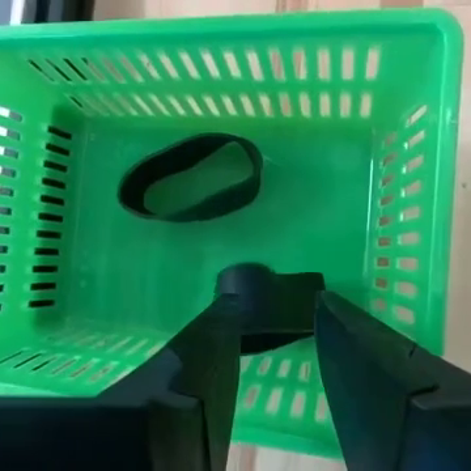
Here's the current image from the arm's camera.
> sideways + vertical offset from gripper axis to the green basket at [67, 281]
Left 0.084 meters / down 0.022 meters.
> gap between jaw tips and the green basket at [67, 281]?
0.107 meters.
